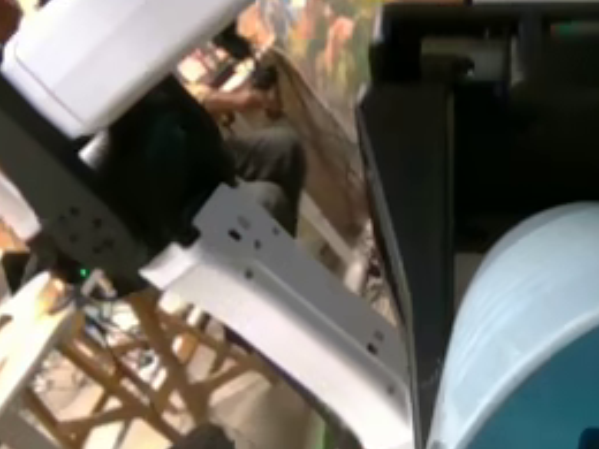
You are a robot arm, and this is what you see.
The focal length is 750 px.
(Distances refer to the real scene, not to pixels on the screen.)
the spot at (3, 436)–the spot at (146, 268) distance - 52.0 inches
measured distance the spot at (196, 153) to the spot at (558, 21) - 11.4 inches
the spot at (196, 153)/the spot at (441, 24) farther from lens - the spot at (196, 153)
lens-to-spot at (3, 436) distance - 62.6 inches
more remote of the spot at (558, 21) and the spot at (146, 268) - the spot at (146, 268)
